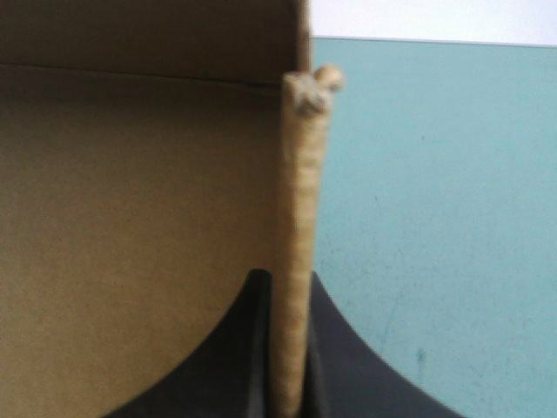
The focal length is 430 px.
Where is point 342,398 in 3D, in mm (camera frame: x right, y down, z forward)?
(10, 31, 64)

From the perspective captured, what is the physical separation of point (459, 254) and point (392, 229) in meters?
0.061

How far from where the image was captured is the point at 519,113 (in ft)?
1.505

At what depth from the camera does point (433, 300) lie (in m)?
0.372

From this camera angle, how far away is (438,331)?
0.361 metres

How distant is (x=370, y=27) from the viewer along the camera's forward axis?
53.3 centimetres

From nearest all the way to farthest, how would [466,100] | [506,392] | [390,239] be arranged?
[506,392] → [390,239] → [466,100]

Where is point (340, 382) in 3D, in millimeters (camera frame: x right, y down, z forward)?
(10, 31, 69)

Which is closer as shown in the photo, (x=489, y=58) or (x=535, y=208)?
(x=535, y=208)

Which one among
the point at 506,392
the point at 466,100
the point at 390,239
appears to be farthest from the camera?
the point at 466,100

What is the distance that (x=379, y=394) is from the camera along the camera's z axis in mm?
65

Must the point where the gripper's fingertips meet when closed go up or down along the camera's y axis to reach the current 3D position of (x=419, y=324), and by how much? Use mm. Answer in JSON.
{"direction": "down", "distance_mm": 82}

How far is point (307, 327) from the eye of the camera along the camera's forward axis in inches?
3.41

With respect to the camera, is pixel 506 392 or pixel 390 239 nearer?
pixel 506 392

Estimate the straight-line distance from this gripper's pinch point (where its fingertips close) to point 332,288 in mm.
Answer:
270

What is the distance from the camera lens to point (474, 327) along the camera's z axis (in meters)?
0.361

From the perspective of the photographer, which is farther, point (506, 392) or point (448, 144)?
point (448, 144)

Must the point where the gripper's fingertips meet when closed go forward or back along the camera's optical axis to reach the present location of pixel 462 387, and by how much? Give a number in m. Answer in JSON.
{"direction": "forward", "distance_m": 0.219}

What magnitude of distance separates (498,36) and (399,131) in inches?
7.30

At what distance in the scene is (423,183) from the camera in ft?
1.397

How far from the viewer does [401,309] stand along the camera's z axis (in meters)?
0.371

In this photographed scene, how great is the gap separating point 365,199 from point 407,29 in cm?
24.3

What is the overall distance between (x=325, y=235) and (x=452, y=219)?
0.391 feet

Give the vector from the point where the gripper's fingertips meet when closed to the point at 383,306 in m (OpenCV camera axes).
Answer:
(0.090, 0.069, 0.250)

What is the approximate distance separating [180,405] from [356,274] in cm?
33.9

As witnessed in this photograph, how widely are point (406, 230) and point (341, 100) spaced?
16.5 centimetres

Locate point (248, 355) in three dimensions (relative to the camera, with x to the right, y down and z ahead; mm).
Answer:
(-5, 30, 77)
